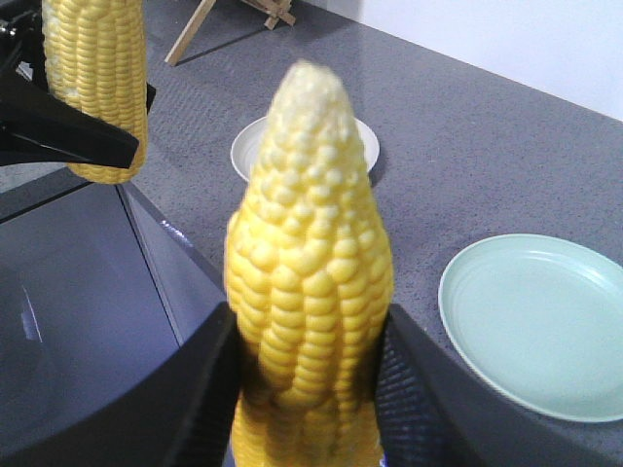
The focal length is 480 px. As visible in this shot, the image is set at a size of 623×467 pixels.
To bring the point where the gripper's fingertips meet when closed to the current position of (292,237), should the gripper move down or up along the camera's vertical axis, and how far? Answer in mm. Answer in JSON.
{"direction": "up", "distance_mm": 26}

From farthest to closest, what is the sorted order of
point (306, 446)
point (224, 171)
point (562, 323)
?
1. point (224, 171)
2. point (562, 323)
3. point (306, 446)

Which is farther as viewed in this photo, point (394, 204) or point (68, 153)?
point (394, 204)

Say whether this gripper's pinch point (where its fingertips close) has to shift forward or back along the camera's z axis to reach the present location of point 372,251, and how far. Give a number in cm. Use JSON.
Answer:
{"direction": "back", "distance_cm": 1.8}

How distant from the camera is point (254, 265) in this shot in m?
0.100

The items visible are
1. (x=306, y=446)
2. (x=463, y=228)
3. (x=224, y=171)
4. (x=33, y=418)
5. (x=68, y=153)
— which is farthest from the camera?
(x=33, y=418)

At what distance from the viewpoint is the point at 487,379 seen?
414 millimetres

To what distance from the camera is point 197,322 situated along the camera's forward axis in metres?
0.836

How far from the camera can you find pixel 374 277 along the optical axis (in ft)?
0.340

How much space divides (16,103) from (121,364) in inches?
36.53

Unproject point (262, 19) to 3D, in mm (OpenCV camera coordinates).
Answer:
(-113, -432, 1068)

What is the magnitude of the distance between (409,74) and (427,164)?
0.268 meters

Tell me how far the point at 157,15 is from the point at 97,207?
53.9cm

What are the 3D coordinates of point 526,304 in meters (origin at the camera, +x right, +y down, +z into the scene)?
(0.211, 0.088, 0.483)

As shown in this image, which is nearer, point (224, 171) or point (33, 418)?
point (224, 171)

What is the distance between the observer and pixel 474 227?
0.575 meters

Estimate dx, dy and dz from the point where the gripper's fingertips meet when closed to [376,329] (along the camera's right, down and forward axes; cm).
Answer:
(1.4, -0.4, -1.1)

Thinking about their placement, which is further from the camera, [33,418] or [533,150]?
[33,418]

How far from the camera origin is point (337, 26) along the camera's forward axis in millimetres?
1034

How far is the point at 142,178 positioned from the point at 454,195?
42.2 centimetres

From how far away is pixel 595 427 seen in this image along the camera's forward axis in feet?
1.303

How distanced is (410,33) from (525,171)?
427 mm

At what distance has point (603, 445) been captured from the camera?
0.388 m

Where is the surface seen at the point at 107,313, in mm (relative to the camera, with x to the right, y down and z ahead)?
(-399, 189, 938)

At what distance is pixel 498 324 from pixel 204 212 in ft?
1.205

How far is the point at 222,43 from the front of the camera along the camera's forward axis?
38.77 inches

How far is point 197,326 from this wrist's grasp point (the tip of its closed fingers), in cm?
78.2
